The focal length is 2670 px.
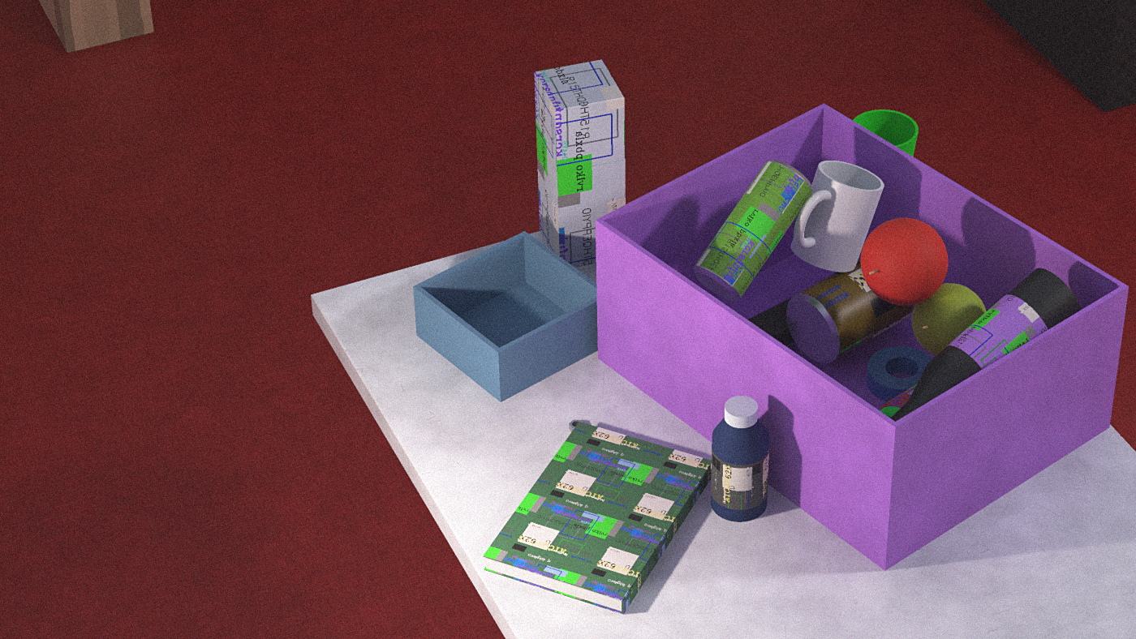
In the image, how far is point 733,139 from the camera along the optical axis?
416.8 cm

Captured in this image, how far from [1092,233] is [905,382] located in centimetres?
147.1

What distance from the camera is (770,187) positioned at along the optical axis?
2532mm

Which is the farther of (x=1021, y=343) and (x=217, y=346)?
(x=217, y=346)

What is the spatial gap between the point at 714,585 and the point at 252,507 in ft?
4.138

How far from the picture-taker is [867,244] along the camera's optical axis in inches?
98.00

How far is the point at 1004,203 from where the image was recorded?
4.021m

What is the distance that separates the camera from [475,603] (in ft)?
11.072

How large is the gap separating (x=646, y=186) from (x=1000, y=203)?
53.5 cm

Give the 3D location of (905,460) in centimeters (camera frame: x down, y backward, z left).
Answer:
(12.3, -233.1, -29.5)

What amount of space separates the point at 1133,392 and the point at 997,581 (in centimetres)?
135.0

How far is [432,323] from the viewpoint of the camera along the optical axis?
8.661 ft

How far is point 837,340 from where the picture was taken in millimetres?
2575

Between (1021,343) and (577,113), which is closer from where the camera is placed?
(1021,343)

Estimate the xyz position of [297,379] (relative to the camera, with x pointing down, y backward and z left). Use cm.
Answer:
(8.4, -373.0, 37.8)

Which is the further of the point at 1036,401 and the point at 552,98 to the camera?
the point at 552,98

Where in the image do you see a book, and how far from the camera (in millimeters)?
[599, 517], 2436 millimeters

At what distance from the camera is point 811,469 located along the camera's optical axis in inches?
95.49
